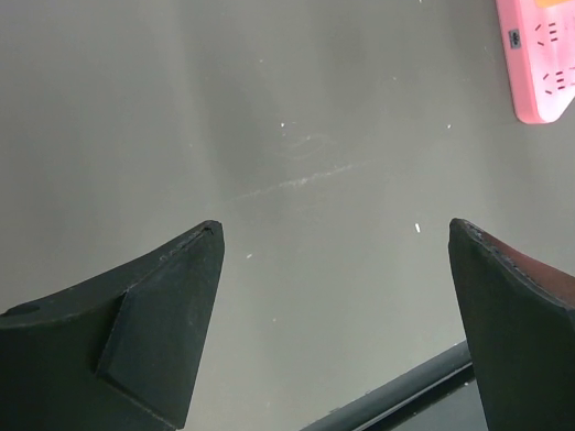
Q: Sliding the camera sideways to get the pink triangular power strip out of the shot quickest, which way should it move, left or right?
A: left
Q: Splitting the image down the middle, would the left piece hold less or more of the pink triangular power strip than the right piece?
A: less
